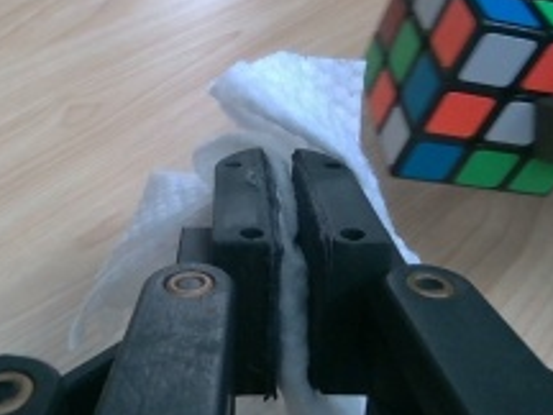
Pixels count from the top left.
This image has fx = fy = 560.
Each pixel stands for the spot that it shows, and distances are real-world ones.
Compute the norm of the vector from pixel (134,24) to pixel (1,341). Reply in plain English.
That's roughly 177 millimeters.
I'd like to know how much farther pixel (1,341) is than pixel (474,75) from where the camera is. Reply in plain English.
Something like 31 millimeters.
Hey, which is nearer the camera, pixel (364,280) or pixel (44,321)? Reply in plain English.
Pixel (364,280) is nearer.
